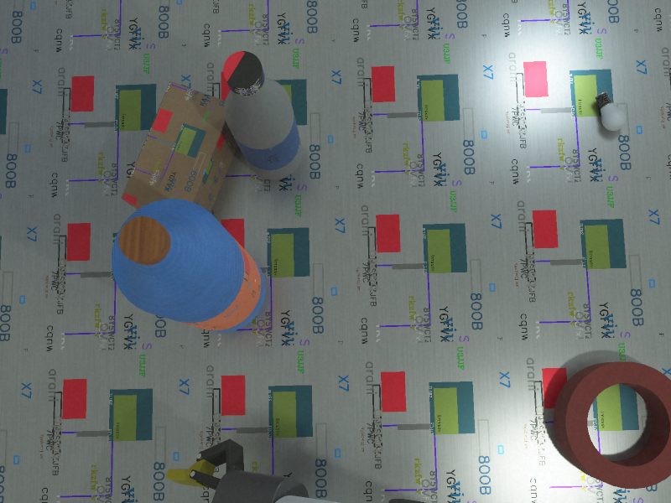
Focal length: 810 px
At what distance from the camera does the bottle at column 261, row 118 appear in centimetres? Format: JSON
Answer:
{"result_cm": 67.8}
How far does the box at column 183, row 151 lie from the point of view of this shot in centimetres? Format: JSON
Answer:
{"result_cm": 76.7}
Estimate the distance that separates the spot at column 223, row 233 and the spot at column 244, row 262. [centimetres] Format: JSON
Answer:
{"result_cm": 8.3}
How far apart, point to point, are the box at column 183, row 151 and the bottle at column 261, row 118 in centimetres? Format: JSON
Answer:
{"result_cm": 12.3}
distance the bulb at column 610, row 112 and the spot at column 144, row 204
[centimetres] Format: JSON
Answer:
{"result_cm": 47.4}
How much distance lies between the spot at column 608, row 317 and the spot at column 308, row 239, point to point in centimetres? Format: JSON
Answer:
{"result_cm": 31.3}
